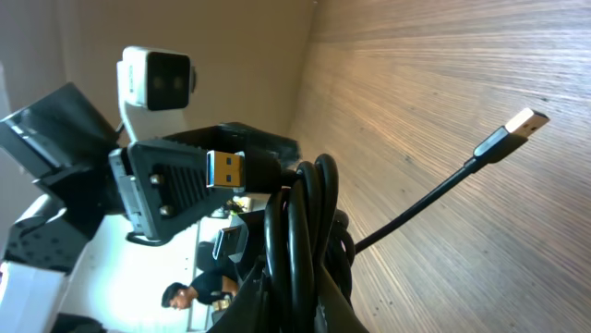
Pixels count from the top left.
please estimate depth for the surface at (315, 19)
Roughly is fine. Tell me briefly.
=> I'd estimate 76 centimetres.
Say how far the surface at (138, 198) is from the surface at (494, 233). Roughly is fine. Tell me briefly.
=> Roughly 28 centimetres in a straight line.
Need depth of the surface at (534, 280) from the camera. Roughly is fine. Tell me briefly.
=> Around 22 centimetres.
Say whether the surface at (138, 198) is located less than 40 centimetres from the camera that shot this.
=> yes
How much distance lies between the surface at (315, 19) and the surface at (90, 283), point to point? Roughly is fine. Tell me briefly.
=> My estimate is 312 centimetres.
